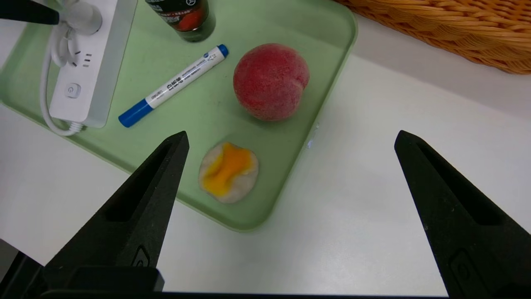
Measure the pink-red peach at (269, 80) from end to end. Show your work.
Actual size ≈ 6.9 cm
Endpoints: (255, 117), (283, 45)
Size in the image = √((283 − 255)² + (117 − 45)²) = 77 px
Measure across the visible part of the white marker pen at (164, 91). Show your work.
Actual size ≈ 14.5 cm
Endpoints: (121, 123), (226, 47)
Size in the image = √((226 − 121)² + (123 − 47)²) = 130 px
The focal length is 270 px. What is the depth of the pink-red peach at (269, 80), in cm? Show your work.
Depth = focal length × actual size ÷ size in the image = 270 × 6.9 ÷ 77 = 24.2 cm
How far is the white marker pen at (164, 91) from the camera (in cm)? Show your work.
Depth = focal length × actual size ÷ size in the image = 270 × 14.5 ÷ 130 = 30.1 cm
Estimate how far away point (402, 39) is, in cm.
29.3
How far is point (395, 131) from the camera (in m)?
0.28
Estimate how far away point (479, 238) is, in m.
0.07
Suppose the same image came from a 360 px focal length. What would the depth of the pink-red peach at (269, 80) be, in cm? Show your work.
Depth = focal length × actual size ÷ size in the image = 360 × 6.9 ÷ 77 = 32.3 cm
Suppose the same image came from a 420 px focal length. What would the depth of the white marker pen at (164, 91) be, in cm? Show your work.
Depth = focal length × actual size ÷ size in the image = 420 × 14.5 ÷ 130 = 46.8 cm
